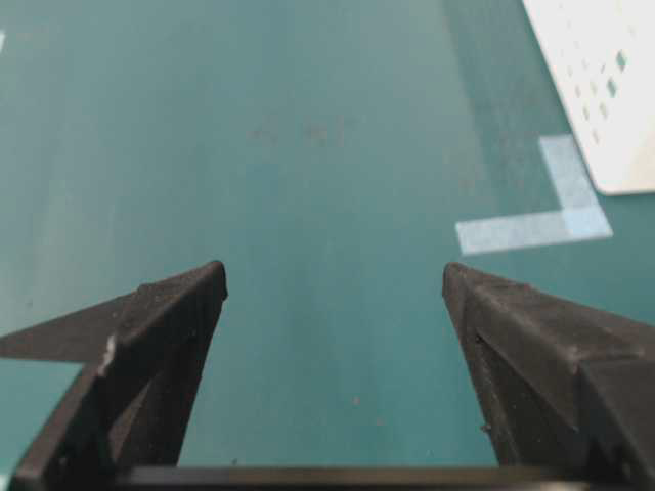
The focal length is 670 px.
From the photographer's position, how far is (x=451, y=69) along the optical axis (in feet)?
1.259

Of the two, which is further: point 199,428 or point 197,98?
point 197,98

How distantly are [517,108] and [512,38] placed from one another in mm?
60

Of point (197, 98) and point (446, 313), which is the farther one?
point (197, 98)

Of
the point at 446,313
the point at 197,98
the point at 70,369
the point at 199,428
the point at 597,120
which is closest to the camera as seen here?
the point at 70,369

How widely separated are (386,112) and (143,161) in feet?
0.436

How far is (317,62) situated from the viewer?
38.8cm

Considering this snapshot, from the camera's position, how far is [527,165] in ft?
1.124

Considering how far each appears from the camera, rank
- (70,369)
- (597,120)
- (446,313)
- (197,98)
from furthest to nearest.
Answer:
(197,98) > (597,120) > (446,313) > (70,369)

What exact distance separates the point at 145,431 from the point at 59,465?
0.041m

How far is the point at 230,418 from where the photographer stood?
27.0cm

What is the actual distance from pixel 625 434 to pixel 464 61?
34.0cm

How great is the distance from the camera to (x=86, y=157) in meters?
0.349

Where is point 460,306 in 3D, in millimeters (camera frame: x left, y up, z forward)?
(-29, -11, 141)

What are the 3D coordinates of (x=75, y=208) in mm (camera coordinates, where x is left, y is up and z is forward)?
(123, 23, 330)

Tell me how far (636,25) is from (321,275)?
17.3cm

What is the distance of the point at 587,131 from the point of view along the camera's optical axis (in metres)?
0.337

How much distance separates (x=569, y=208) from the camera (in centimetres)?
32.7

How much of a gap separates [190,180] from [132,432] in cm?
23.3

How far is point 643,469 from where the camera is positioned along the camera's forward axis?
0.252 ft

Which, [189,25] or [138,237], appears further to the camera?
[189,25]

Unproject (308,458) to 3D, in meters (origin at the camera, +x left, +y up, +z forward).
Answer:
(0.006, -0.080, 0.261)

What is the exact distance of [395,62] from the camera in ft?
1.270
